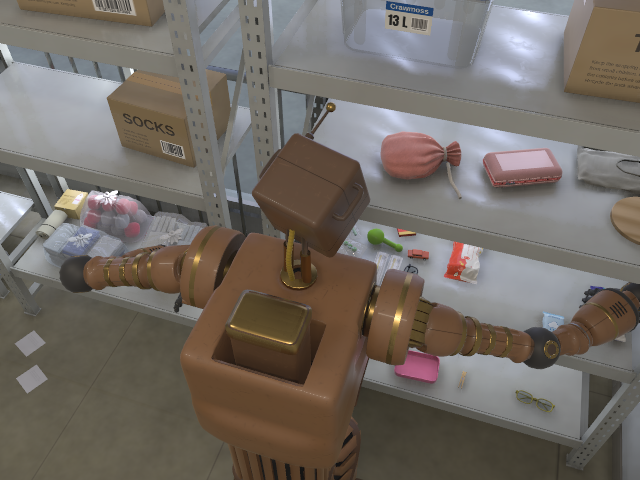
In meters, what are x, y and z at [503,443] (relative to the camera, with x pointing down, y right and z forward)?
(0.763, 0.688, 2.251)

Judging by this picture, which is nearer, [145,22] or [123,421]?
[145,22]

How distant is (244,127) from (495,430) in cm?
146.2

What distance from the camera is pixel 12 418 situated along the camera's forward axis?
2323 mm

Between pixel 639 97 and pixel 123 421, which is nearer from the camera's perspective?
pixel 639 97

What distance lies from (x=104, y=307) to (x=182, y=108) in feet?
4.338

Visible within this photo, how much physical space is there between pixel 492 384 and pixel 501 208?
2.992ft

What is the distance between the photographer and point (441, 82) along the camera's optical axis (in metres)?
1.293

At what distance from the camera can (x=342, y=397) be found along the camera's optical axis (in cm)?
114.6

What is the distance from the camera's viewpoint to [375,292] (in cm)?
129.1

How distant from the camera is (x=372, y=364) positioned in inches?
89.22

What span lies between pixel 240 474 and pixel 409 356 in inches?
36.04

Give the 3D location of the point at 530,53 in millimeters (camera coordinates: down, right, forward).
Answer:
(-425, 480, 1368)

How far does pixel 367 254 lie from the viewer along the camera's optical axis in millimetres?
2010

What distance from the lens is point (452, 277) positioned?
1.940m

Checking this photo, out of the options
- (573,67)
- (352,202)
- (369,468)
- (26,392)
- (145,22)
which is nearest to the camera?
(352,202)

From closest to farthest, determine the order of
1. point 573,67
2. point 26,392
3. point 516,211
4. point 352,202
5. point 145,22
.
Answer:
point 352,202 < point 573,67 < point 145,22 < point 516,211 < point 26,392

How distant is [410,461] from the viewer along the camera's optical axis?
2207mm

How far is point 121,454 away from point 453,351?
1.486 meters

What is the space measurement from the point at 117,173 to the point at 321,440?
3.336 ft

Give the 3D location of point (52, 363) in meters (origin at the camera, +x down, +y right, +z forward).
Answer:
(0.511, -1.106, 2.482)

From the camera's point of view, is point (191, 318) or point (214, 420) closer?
point (214, 420)

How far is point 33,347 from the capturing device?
2533 mm
